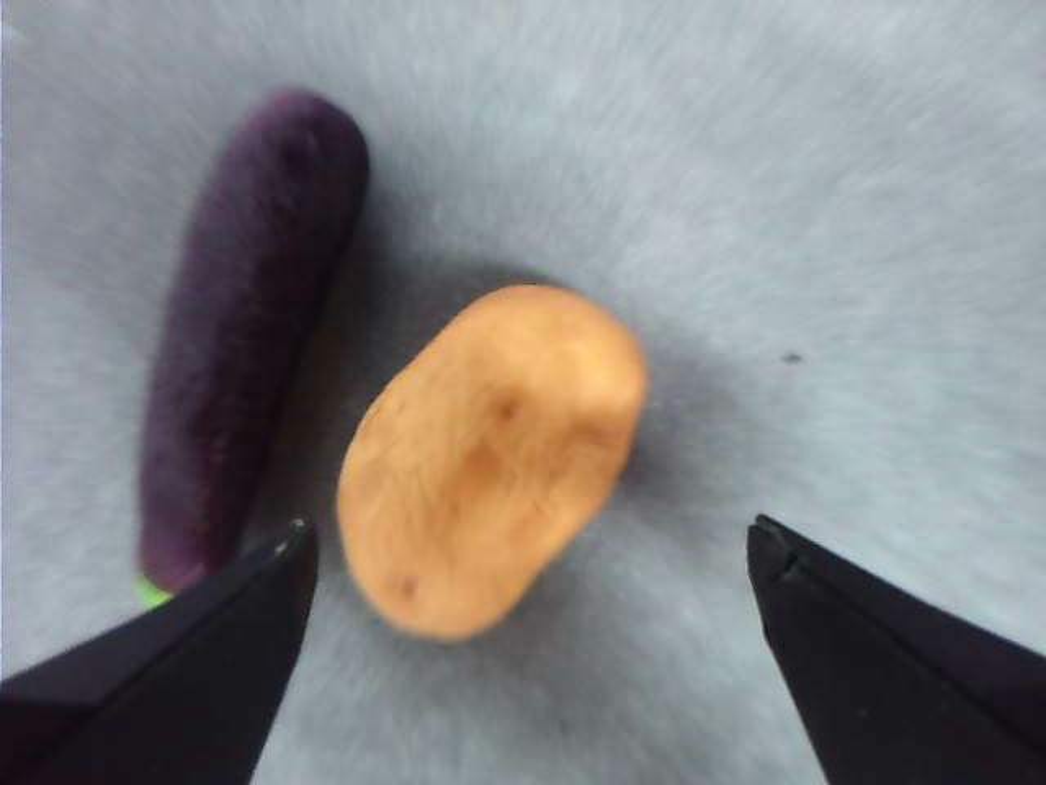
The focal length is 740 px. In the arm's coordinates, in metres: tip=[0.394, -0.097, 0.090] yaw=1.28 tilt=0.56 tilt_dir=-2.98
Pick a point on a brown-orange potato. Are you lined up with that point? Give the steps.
Brown-orange potato: pixel (489, 458)
Where the gripper would land: (614, 527)
Error right in the image: about -0.018 m
Error up in the image: about 0.018 m
Image right, in the arm's axes = (cos(yaw), sin(yaw)) = (cos(1.28), sin(1.28)) = (0.287, 0.958)
Image up, in the arm's axes = (-sin(yaw), cos(yaw)) = (-0.958, 0.287)
Move = error right * image right + error up * image up = -0.018 * (0.287, 0.958) + 0.018 * (-0.958, 0.287) = (-0.022, -0.012) m
New position = tip + move = (0.394, -0.097) + (-0.022, -0.012) = (0.372, -0.109) m
Distance to move = sqrt((-0.022)^2 + (-0.012)^2) = 0.025 m
Lined up (within 0.02 m)? 0.025 >= 0.02, so no
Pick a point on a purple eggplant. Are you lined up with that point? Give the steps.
Purple eggplant: pixel (247, 326)
Where the gripper would land: (614, 527)
Error right in the image: about -0.096 m
Error up in the image: about 0.057 m
Image right, in the arm's axes = (cos(yaw), sin(yaw)) = (cos(1.28), sin(1.28)) = (0.287, 0.958)
Image up, in the arm's axes = (-sin(yaw), cos(yaw)) = (-0.958, 0.287)
Move = error right * image right + error up * image up = -0.096 * (0.287, 0.958) + 0.057 * (-0.958, 0.287) = (-0.082, -0.076) m
New position = tip + move = (0.394, -0.097) + (-0.082, -0.076) = (0.312, -0.173) m
Distance to move = sqrt((-0.082)^2 + (-0.076)^2) = 0.112 m
Lined up (within 0.02 m)? 0.112 >= 0.02, so no
